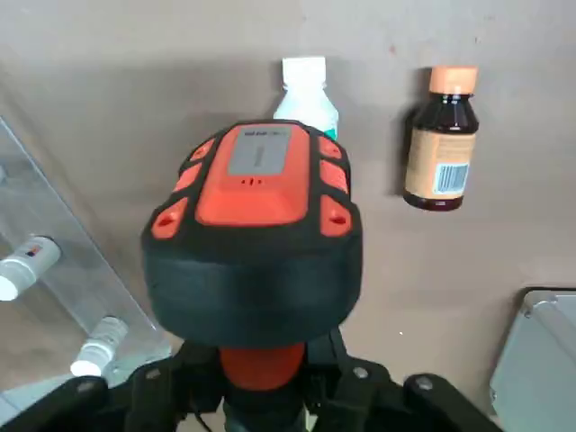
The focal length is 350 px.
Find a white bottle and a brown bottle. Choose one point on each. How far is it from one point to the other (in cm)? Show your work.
White bottle: pixel (306, 94), depth ≈ 22.7 cm
Brown bottle: pixel (442, 140), depth ≈ 23.5 cm
Gap in the image plane ≈ 9.7 cm
Depth gap = 23.5 - 22.7 = 0.8 cm
Total distance = sqrt(gap in the image plane^2 + depth gap^2) = sqrt(9.7^2 + 0.8^2) = 9.7 cm
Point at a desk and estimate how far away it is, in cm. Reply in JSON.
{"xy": [135, 80], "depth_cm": 25.6}
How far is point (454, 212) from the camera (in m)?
0.304
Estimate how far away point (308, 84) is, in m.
0.224
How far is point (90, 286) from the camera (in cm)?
34.8
